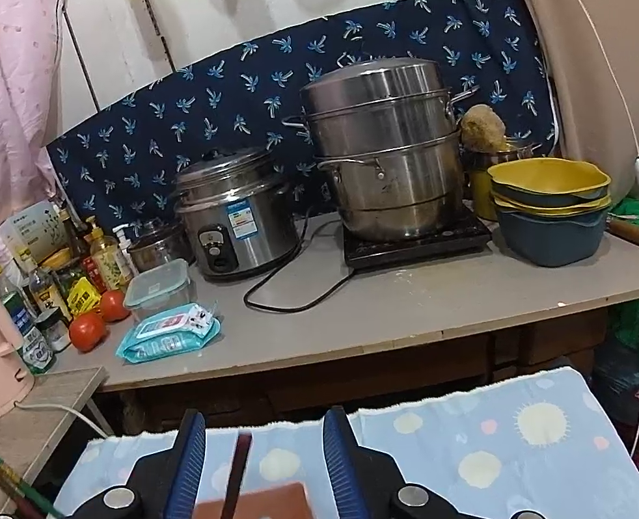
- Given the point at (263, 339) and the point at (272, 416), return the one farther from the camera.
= point at (272, 416)
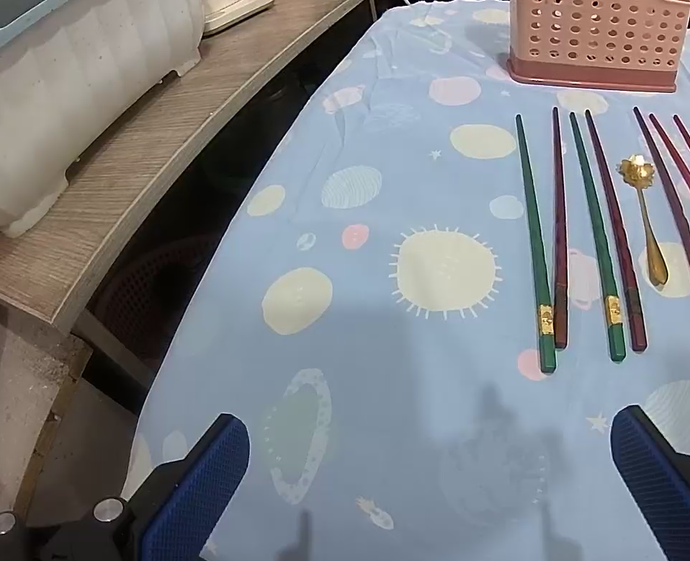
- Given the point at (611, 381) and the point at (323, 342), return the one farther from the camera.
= point at (323, 342)
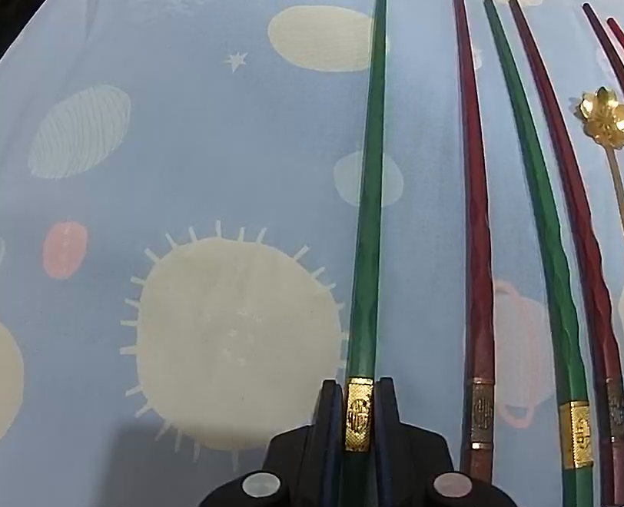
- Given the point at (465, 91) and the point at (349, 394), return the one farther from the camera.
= point at (465, 91)
